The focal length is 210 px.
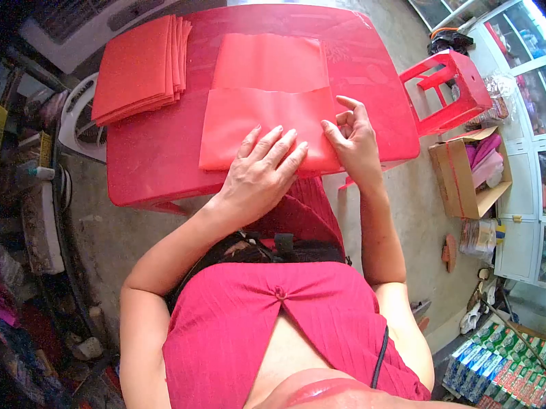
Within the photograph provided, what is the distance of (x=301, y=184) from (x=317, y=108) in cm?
19.1

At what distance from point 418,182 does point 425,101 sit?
61.6cm

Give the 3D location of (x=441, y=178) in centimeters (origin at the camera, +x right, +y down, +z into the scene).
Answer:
(90.5, -14.8, 86.3)

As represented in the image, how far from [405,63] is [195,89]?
1318 mm

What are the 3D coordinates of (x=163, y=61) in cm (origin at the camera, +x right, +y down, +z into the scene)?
(-20.1, -25.8, 27.5)

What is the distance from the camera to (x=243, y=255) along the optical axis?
0.311m

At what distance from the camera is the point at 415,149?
355 millimetres

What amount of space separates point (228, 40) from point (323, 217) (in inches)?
17.22

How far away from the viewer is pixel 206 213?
10.67 inches

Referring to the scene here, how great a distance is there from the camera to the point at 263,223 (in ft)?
1.300

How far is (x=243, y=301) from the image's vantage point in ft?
0.651

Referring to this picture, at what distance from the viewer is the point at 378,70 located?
351 mm

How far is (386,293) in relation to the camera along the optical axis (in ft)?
0.960

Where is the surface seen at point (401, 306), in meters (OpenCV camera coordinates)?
(0.203, 0.164, 0.262)

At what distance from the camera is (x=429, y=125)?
0.748 metres

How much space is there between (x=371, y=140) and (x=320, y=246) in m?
0.250

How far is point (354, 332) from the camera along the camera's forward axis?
0.170 m
